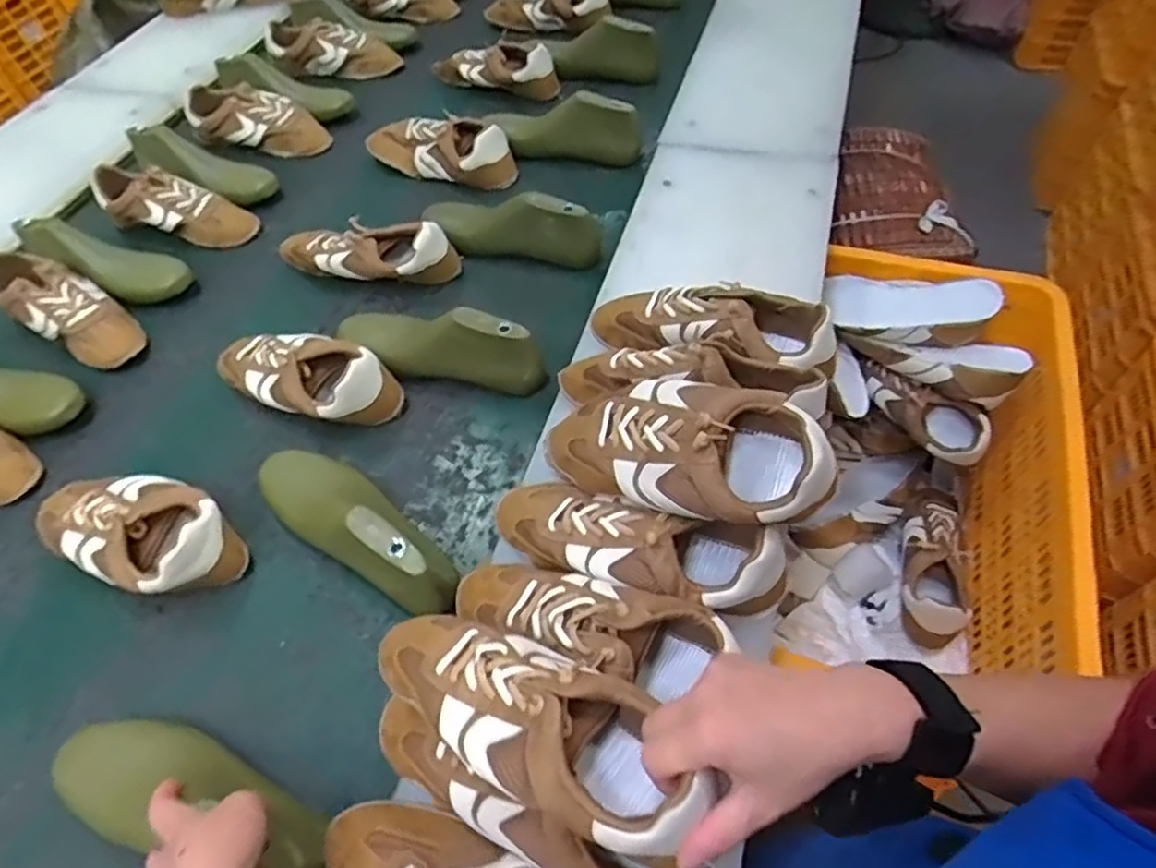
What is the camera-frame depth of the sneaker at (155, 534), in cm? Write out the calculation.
Edges: (46, 546), (231, 524)
Actual span across the line of sight ≈ 17.9 cm
Apparent span = √((231 - 46)² + (546 - 524)²) = 186 px
Focal length ≈ 660 px
Depth = focal length · actual span / apparent span = 660 · 17.9 / 186 = 63.5 cm
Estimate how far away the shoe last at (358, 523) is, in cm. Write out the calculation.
Edges: (263, 461), (456, 593)
Actual span across the line of sight ≈ 21.4 cm
Apparent span = √((456 - 263)² + (593 - 461)²) = 234 px
Depth = focal length · actual span / apparent span = 660 · 21.4 / 234 = 60.4 cm
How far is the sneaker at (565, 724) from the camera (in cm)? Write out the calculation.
Edges: (381, 642), (703, 814)
Actual span across the line of sight ≈ 22.4 cm
Apparent span = √((703 - 381)² + (814 - 642)²) = 365 px
Depth = focal length · actual span / apparent span = 660 · 22.4 / 365 = 40.5 cm
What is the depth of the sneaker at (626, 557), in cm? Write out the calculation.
Edges: (496, 516), (786, 577)
Actual span across the line of sight ≈ 23.8 cm
Apparent span = √((786 - 496)² + (577 - 516)²) = 296 px
Depth = focal length · actual span / apparent span = 660 · 23.8 / 296 = 53.1 cm
